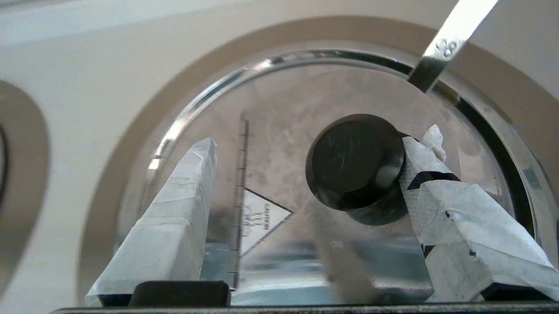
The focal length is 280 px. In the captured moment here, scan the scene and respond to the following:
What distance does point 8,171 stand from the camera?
23.2 centimetres

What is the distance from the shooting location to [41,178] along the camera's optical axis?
0.23 metres

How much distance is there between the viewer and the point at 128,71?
254 mm

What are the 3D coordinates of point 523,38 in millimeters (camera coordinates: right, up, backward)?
(171, 84, -197)

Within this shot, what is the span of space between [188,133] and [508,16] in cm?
25.0

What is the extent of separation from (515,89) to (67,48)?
1.266 feet

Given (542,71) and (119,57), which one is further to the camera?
(119,57)

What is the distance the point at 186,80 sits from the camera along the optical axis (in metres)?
0.23

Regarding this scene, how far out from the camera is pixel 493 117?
0.17 m

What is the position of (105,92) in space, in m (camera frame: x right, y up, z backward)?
(-0.157, 0.058, -0.249)

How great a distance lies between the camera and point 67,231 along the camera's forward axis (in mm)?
205

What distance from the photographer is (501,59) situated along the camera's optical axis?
0.19m

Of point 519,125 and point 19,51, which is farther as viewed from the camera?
point 19,51

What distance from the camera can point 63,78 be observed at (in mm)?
265

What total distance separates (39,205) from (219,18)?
0.22 m

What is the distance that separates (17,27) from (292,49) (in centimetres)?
29.1

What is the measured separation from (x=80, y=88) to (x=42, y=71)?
0.06m

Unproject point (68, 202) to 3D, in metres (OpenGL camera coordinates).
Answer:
(-0.164, -0.034, -0.214)

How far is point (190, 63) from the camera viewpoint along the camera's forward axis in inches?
9.47

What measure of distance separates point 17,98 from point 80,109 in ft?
0.25
